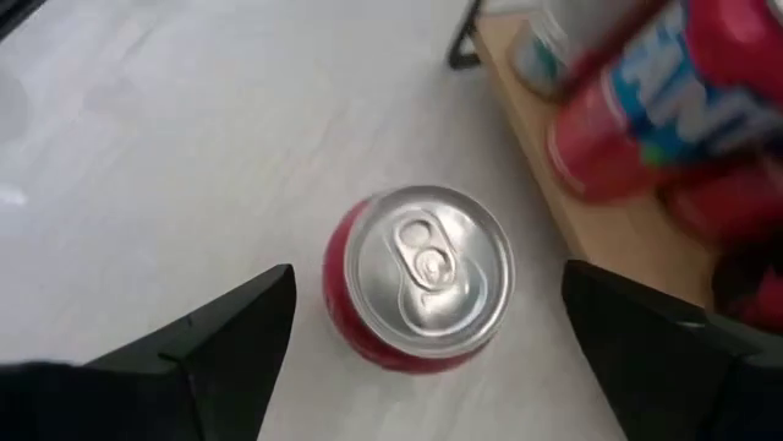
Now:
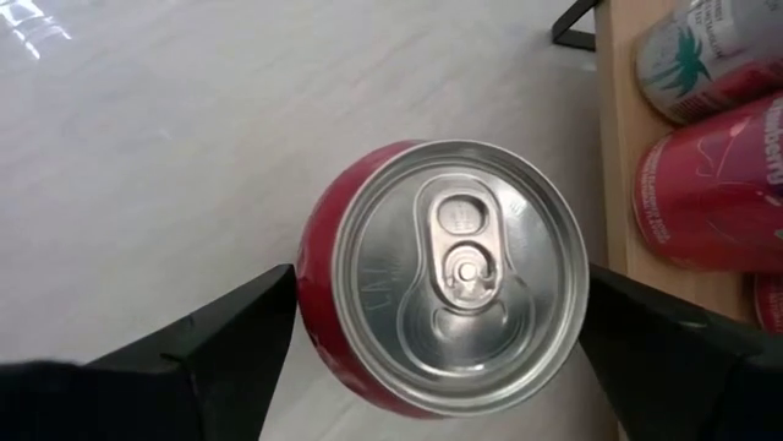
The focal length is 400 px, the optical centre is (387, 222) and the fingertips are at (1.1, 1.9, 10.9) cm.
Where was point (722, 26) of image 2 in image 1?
[555, 30]
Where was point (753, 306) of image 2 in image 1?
[672, 213]
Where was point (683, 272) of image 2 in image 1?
[613, 208]
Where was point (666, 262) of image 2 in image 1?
[594, 204]
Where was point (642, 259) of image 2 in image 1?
[577, 207]
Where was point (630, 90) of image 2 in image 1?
[518, 87]
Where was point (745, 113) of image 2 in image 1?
[591, 85]
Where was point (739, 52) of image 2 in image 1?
[572, 44]
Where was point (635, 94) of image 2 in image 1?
[523, 90]
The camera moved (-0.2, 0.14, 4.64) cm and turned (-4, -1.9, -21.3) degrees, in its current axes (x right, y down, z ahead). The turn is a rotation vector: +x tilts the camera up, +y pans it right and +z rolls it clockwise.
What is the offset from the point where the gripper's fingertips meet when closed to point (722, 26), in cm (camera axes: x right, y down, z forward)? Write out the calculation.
In image 1: (555, 30)
Lens distortion: small
Corrected for the turn = (555, 30) rotated by (4, 1.9, 21.3) degrees = (643, 73)
Parallax in x = 643 - 722 = -79 px
Pixels from centre = 643 - 387 = 256 px
Depth = (focal length * move right - pixels from centre * move ahead) / parallax = (400 * (-0.2) - 256 * 4.64) / (-79) = (-80 - 1187.84) / (-79) = -1267.84 / (-79) = 16.0 cm
Right of the camera ≈ 13.6 cm
Down from the camera ≈ -8.0 cm
From the fingertips = (right, down, depth) - fingertips = (13.6, -8.0, 16.0) - (1.1, 1.9, 10.9) = (12.5, -9.9, 5.1) cm
Between the fingers? no
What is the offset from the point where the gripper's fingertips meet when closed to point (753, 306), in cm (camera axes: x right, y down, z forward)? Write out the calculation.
In image 1: (672, 213)
Lens distortion: small
Corrected for the turn = (672, 213) rotated by (4, 1.9, 21.3) degrees = (679, 294)
Parallax in x = 679 - 753 = -74 px
Pixels from centre = 679 - 387 = 292 px
Depth = (focal length * move right - pixels from centre * move ahead) / parallax = (400 * (-0.2) - 292 * 4.64) / (-74) = (-80 - 1354.88) / (-74) = -1434.88 / (-74) = 19.4 cm
Right of the camera ≈ 18.0 cm
Down from the camera ≈ 4.1 cm
From the fingertips = (right, down, depth) - fingertips = (18.0, 4.1, 19.4) - (1.1, 1.9, 10.9) = (16.9, 2.2, 8.5) cm
Between the fingers? no
